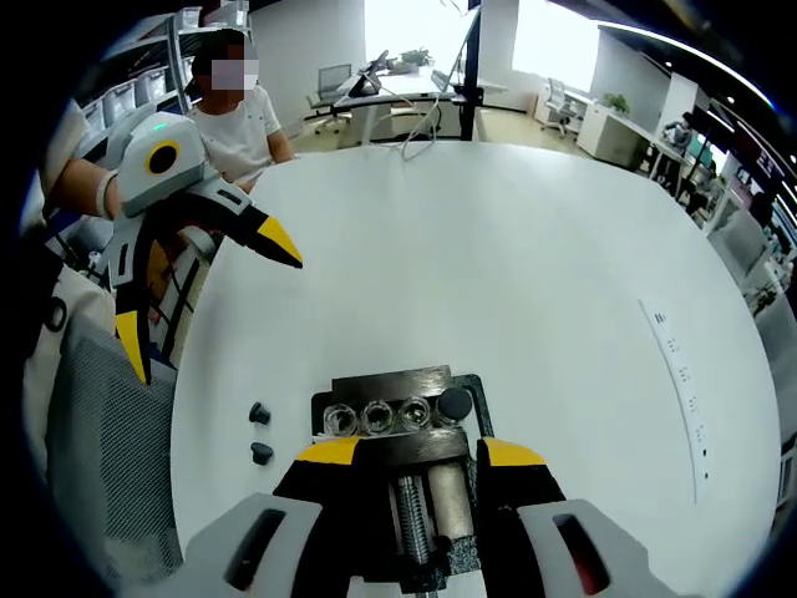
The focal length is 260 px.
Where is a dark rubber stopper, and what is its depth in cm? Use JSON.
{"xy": [455, 404], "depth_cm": 14.2}
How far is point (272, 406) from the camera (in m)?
0.200
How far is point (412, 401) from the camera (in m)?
0.155
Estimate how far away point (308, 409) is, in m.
0.201
